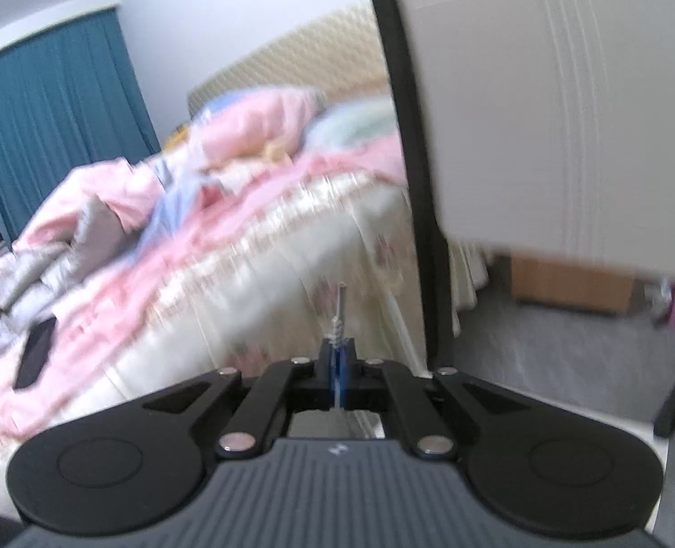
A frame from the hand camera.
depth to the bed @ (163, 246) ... 576 mm.
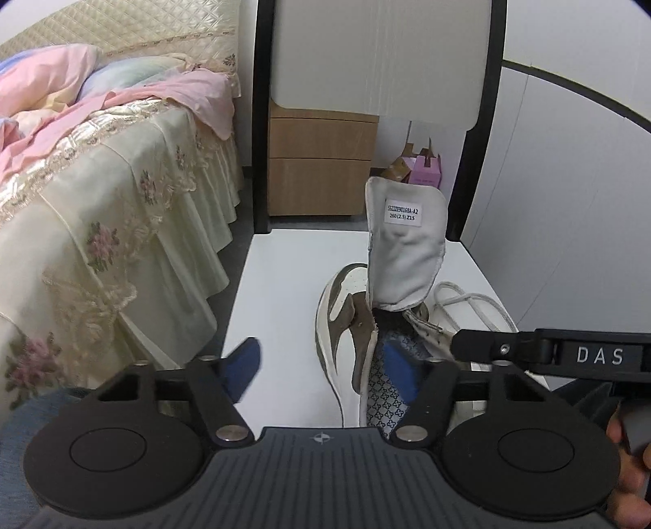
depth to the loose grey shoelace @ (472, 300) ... 365 mm.
